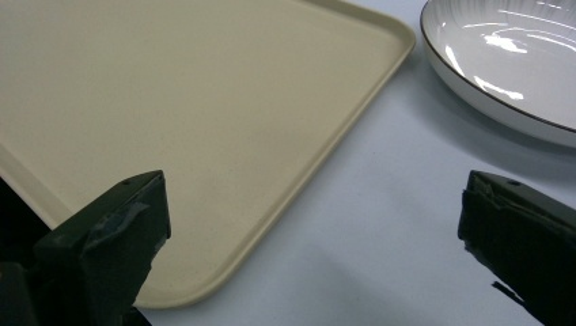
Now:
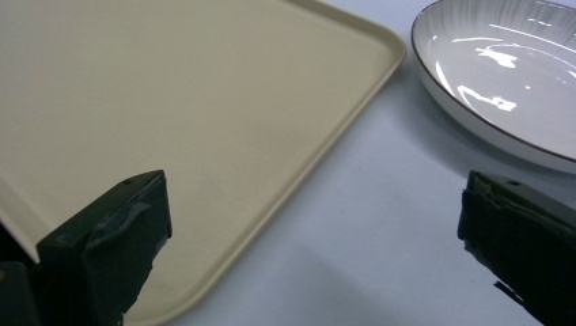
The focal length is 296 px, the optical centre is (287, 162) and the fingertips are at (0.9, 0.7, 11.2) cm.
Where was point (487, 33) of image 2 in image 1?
[496, 18]
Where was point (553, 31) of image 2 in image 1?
[564, 14]
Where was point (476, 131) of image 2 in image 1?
[490, 112]
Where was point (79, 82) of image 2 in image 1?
[88, 81]
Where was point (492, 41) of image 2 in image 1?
[502, 26]
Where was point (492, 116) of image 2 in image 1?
[505, 99]
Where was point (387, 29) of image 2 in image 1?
[395, 18]
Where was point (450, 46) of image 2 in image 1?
[459, 33]
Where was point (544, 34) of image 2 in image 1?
[554, 17]
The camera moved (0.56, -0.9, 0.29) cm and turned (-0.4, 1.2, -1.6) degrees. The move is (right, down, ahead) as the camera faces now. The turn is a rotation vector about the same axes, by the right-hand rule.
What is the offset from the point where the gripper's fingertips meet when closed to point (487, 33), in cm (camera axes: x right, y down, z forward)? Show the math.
Same point in image 1: (496, 18)
Lens distortion: small, but the parallax is too slight for a reliable depth
Depth ≈ 24.7 cm
Right of the camera ≈ 16.8 cm
Down from the camera ≈ -10.9 cm
Offset = (right, down, depth) − fingertips = (16.8, -10.9, 24.7) − (0.9, 0.7, 11.2) = (15.9, -11.6, 13.5) cm
Between the fingers? no
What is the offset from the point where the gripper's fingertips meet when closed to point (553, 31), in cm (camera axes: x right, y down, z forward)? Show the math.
Same point in image 1: (564, 14)
Lens distortion: small
With the camera's turn undone = (564, 14) rotated by (0.4, -1.2, 1.6) degrees = (557, 22)
Shift in y = 22 − 31 = -9 px, too small to triangulate
Depth ≈ 24.0 cm
Right of the camera ≈ 21.7 cm
Down from the camera ≈ -10.7 cm
Offset = (right, down, depth) − fingertips = (21.7, -10.7, 24.0) − (0.9, 0.7, 11.2) = (20.8, -11.4, 12.8) cm
Between the fingers? no
